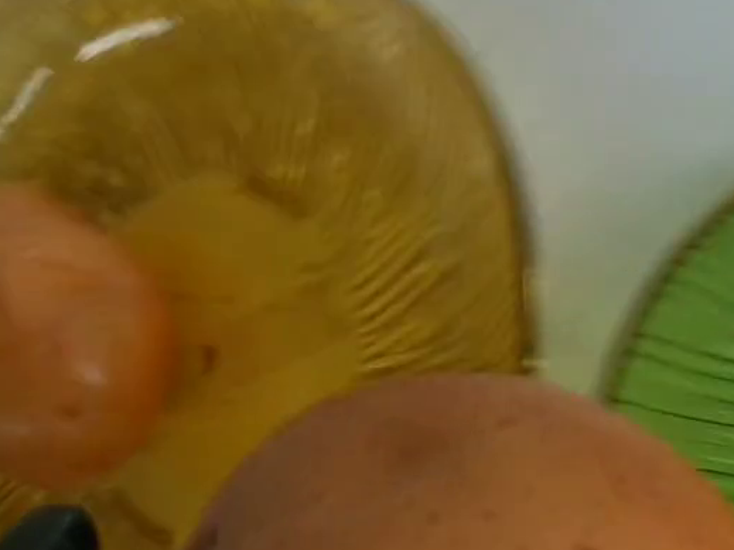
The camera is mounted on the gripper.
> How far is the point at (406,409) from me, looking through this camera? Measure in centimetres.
roughly 10.2cm
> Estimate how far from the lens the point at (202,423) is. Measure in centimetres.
roughly 36.4cm
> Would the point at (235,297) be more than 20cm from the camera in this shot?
yes
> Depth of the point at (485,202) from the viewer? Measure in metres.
roughly 0.320m
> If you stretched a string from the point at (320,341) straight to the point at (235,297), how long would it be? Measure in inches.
roughly 1.4in
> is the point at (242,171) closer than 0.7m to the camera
yes
